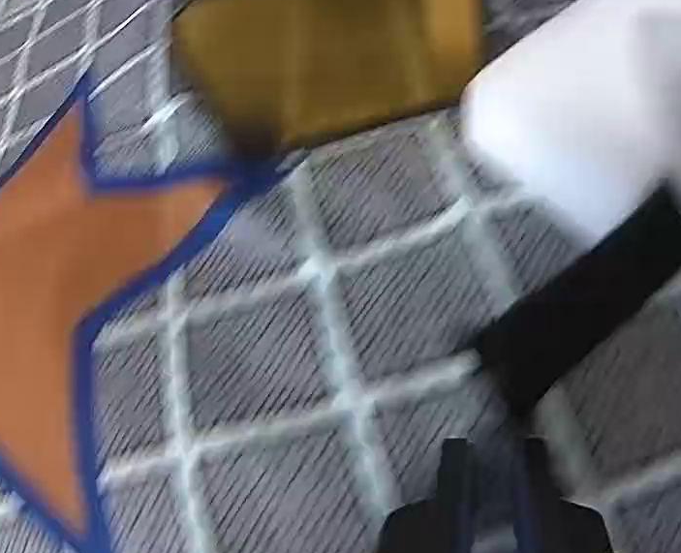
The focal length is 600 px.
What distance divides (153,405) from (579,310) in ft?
0.35

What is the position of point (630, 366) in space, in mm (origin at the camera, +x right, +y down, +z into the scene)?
(65, 20, 122)

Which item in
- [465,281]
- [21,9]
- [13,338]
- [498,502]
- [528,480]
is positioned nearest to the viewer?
[528,480]

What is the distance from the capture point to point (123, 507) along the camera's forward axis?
0.14 metres

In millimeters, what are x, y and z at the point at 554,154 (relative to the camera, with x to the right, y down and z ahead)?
(48, -29, 129)

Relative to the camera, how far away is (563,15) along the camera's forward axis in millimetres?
141

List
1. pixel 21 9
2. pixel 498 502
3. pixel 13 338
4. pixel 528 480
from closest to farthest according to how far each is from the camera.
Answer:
pixel 528 480
pixel 498 502
pixel 13 338
pixel 21 9

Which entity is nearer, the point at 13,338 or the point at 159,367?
the point at 159,367

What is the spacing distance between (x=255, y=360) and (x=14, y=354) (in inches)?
3.48

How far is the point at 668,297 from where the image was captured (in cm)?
12.8

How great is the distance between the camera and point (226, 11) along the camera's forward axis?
135 millimetres

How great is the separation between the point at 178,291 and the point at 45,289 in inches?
2.14

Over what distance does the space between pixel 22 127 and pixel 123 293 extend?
0.12m

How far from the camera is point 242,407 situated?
0.462 feet

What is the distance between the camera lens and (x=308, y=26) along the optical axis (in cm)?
14.2

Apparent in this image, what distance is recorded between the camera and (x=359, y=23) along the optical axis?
14.4cm

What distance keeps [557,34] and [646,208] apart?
0.173ft

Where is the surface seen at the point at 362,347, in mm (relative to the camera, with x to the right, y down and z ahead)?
(5, 17, 141)

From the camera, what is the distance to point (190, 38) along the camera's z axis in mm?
140

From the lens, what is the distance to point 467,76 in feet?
0.54

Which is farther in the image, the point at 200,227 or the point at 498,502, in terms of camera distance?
the point at 200,227

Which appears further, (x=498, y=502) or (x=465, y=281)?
(x=465, y=281)

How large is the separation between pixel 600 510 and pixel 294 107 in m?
0.13
